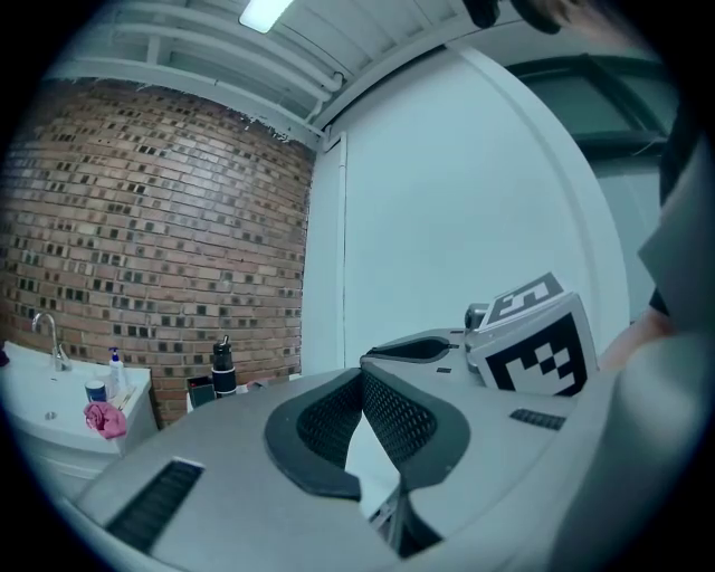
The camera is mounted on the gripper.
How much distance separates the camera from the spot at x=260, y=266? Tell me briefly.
878 mm or so.
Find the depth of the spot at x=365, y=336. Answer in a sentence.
Its depth is about 683 mm.
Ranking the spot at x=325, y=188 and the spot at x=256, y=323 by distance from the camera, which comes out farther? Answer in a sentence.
The farther one is the spot at x=325, y=188.
